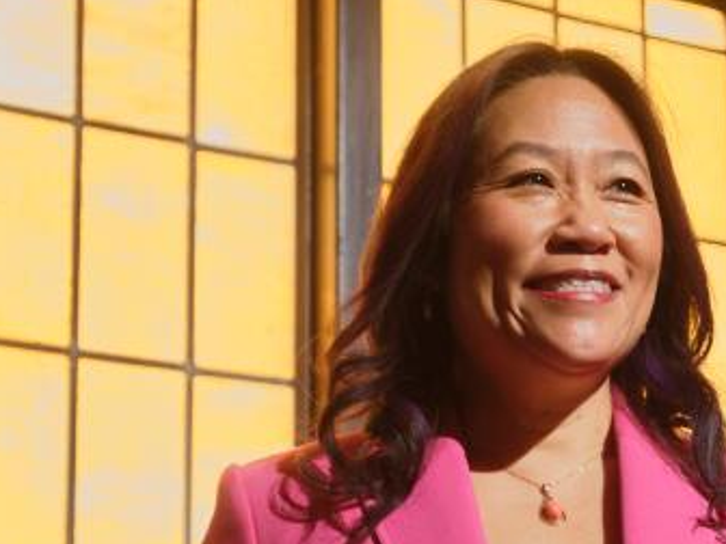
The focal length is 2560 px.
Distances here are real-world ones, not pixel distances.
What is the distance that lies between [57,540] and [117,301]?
457 millimetres

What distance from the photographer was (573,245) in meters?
2.16

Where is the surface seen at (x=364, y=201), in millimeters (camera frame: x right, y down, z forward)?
(2, -135, 4945)

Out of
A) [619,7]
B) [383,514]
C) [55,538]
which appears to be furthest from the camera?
[619,7]

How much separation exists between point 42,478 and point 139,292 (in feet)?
1.32

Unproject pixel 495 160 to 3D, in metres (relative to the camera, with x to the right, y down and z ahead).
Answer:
(0.12, -0.10, 2.24)

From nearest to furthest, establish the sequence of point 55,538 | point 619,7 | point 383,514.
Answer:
point 383,514
point 55,538
point 619,7

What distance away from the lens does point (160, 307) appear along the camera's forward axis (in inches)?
187

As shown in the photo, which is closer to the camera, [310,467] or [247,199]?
[310,467]

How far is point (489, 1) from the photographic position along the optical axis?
17.3 ft

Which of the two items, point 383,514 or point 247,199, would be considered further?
point 247,199

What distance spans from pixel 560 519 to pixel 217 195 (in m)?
2.74

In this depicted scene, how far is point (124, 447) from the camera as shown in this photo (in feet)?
15.3

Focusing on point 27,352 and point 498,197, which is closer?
point 498,197

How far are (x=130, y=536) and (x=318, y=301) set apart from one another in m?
0.60

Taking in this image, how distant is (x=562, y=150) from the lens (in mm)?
2224

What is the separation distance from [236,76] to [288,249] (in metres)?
0.35

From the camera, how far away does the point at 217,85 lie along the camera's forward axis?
490cm

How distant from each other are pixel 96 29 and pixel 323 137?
1.63 feet

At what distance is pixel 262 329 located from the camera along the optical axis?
4865mm

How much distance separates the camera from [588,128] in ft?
7.35

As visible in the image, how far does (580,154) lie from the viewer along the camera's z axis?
87.5 inches

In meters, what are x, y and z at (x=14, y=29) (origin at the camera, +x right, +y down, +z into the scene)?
(-0.63, -0.44, 4.69)
